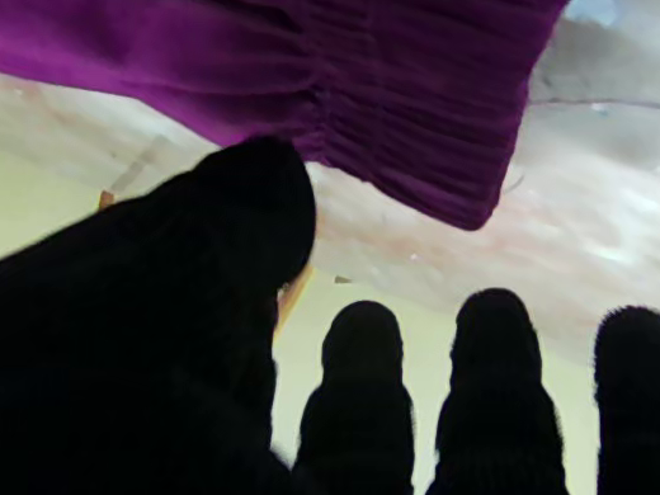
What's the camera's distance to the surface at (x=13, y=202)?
53.4 cm
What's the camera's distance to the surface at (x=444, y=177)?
14.7 cm
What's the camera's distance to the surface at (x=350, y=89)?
13.6 cm
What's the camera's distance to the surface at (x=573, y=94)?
15.7 cm
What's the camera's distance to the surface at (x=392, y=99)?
13.1 cm
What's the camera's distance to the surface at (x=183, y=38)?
13.7 cm
